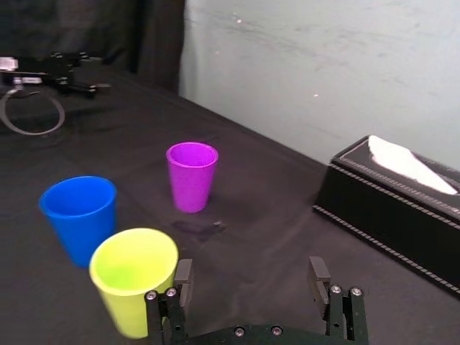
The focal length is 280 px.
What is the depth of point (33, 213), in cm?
35.4
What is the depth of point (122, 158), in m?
0.483
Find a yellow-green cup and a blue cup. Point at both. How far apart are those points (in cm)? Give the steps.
Yellow-green cup: at (136, 278), depth ≈ 25.9 cm
Blue cup: at (79, 218), depth ≈ 24.9 cm
Difference across the image ≈ 7.4 cm
Depth difference = 25.9 - 24.9 = 1.0 cm
Total distance = √(difference across the image² + depth difference²) = √(7.4² + 1.0²) = 7.5 cm
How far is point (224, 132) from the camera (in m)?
0.611
